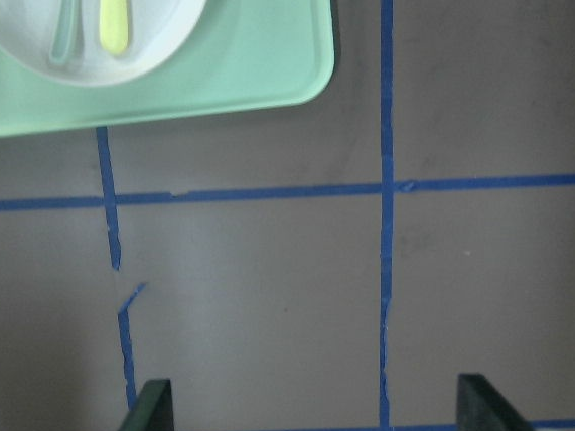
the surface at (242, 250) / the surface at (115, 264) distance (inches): 4.6
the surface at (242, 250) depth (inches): 16.5
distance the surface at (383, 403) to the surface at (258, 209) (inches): 8.9
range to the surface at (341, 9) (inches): 14.9
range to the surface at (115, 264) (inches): 16.5
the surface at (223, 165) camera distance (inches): 15.9
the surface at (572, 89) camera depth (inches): 15.6
